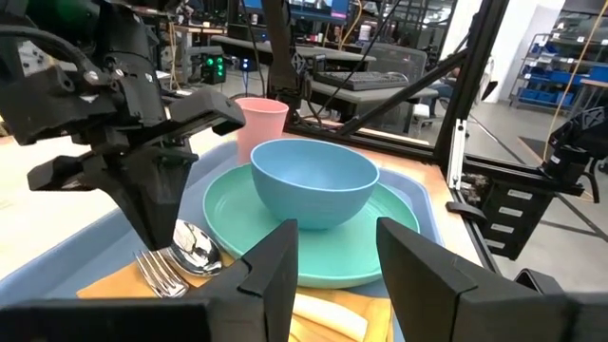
Operator: If the tray at (x=93, y=253) slid sideways at a constant speed, which way, right or left, would get it out of the photo later?
Robot: right
Operator: If this photo were rotated a quarter turn anticlockwise, which part would the tray at (x=93, y=253) end up in, bottom or top?
Robot: bottom
